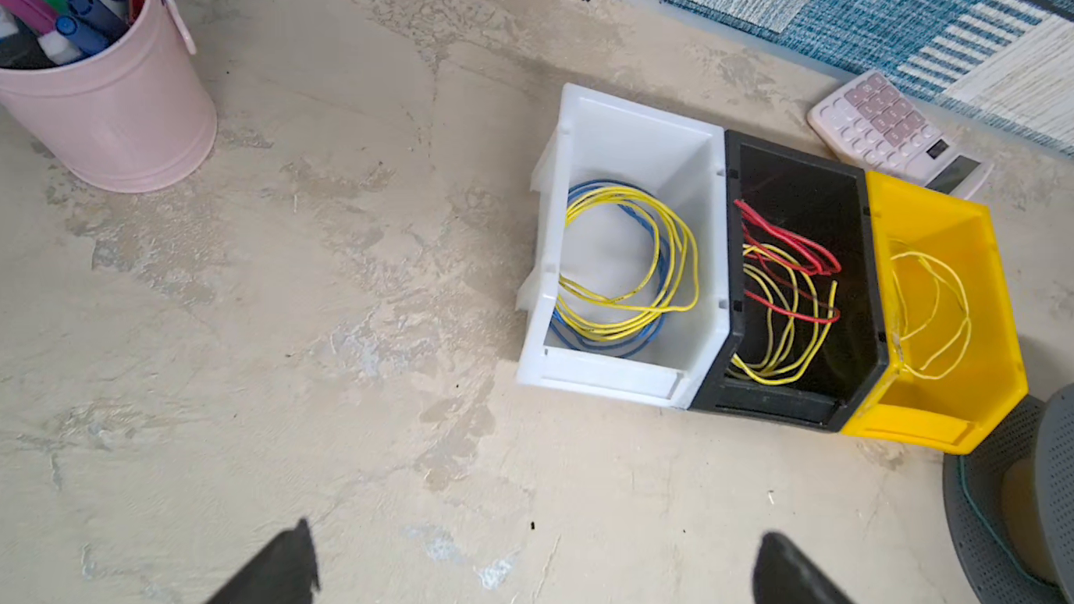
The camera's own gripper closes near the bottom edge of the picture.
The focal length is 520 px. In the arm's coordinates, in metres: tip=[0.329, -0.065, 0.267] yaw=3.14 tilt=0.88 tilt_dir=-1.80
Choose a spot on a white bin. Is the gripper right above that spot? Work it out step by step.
White bin: pixel (618, 139)
Where the gripper would land: (418, 517)
Offset right in the image ≈ 0.120 m
Offset up in the image ≈ 0.232 m
Image right, in the arm's axes = (cos(yaw), sin(yaw)) = (cos(3.14), sin(3.14)) = (-1.000, 0.002)
Image up, in the arm's axes = (-sin(yaw), cos(yaw)) = (-0.002, -1.000)
Move = offset right · image right + offset up · image up = 0.120 · (-1.000, 0.002) + 0.232 · (-0.002, -1.000) = (-0.120, -0.232) m
Target = tip + move = (0.329, -0.065) + (-0.120, -0.232) = (0.209, -0.297) m
Distance to move = √((-0.120)² + (-0.232)²) = 0.261 m
Lined up (within 0.02 m)? 0.261 ≥ 0.02, so no
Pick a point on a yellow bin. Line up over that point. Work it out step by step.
Yellow bin: pixel (946, 412)
Where the gripper would land: (418, 517)
Offset right in the image ≈ 0.392 m
Offset up in the image ≈ 0.063 m
Image right, in the arm's axes = (cos(yaw), sin(yaw)) = (cos(3.14), sin(3.14)) = (-1.000, 0.002)
Image up, in the arm's axes = (-sin(yaw), cos(yaw)) = (-0.002, -1.000)
Move = offset right · image right + offset up · image up = 0.392 · (-1.000, 0.002) + 0.063 · (-0.002, -1.000) = (-0.392, -0.062) m
Target = tip + move = (0.329, -0.065) + (-0.392, -0.062) = (-0.063, -0.127) m
Distance to move = √((-0.392)² + (-0.062)²) = 0.397 m
Already lined up (within 0.02 m)? 0.397 ≥ 0.02, so no
